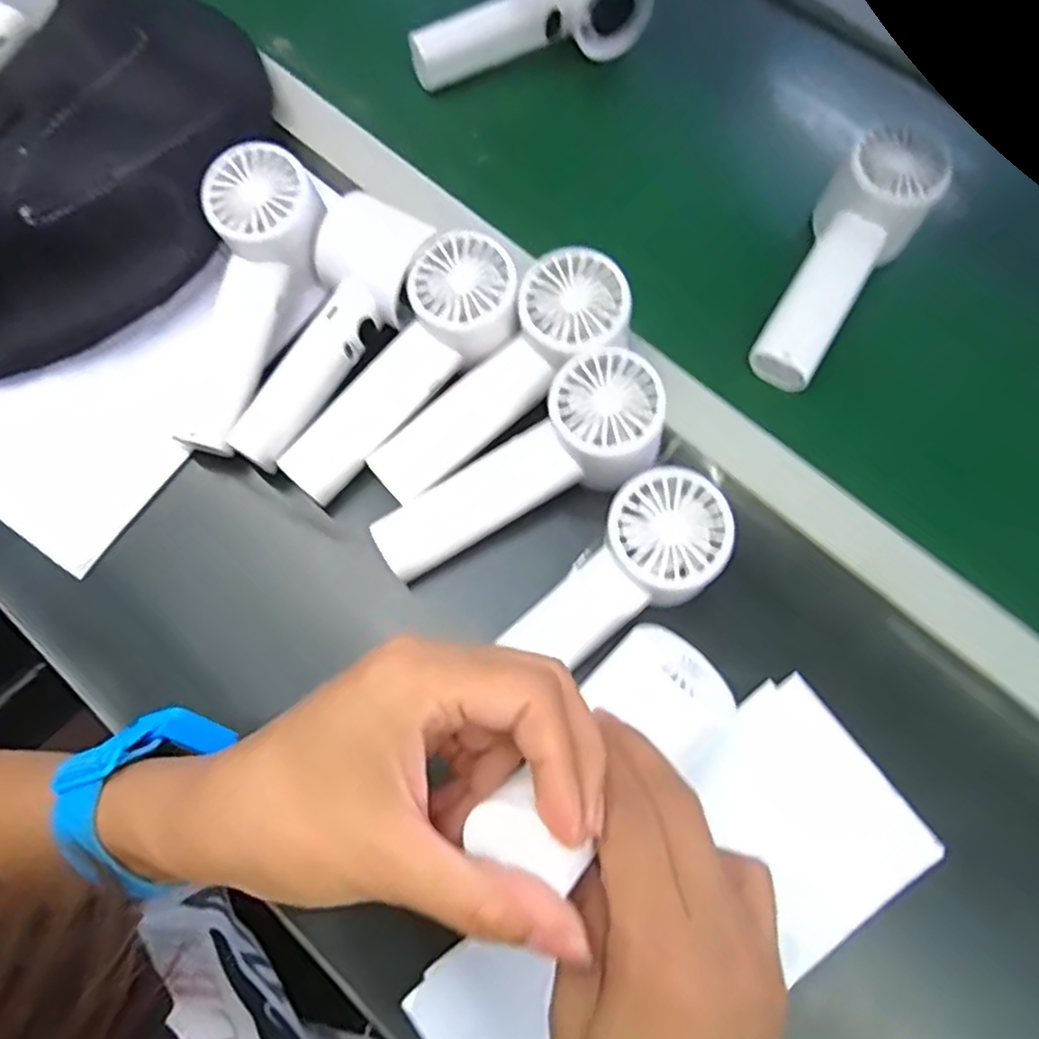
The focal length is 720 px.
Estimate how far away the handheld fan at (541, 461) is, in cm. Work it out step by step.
Edge pixels: (383, 558), (661, 379)
Actual size ≈ 16.3 cm
Apparent size = √((661 − 383)² + (558 − 379)²) = 331 px
Distance from the camera = focal length × actual size / apparent size = 720 × 16.3 / 331 = 35.5 cm
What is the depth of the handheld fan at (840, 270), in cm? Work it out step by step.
Edge pixels: (925, 136), (755, 374)
Actual size ≈ 16.4 cm
Apparent size = √((925 − 755)² + (374 − 136)²) = 292 px
Distance from the camera = focal length × actual size / apparent size = 720 × 16.4 / 292 = 40.4 cm
